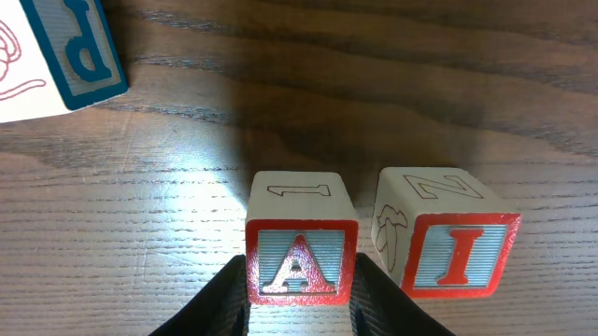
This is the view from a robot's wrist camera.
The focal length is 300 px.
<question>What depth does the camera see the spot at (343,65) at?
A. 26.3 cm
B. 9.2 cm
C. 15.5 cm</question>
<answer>B</answer>
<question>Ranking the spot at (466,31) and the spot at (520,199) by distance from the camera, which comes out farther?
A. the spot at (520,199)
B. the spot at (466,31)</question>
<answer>A</answer>
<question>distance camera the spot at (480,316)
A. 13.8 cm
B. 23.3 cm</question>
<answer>A</answer>
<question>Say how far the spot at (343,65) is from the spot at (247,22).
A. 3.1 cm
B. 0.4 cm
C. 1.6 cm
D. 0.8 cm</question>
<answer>A</answer>
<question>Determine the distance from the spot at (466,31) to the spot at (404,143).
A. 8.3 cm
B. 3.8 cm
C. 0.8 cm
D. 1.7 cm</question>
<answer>B</answer>
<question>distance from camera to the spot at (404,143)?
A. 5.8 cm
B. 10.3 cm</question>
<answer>B</answer>
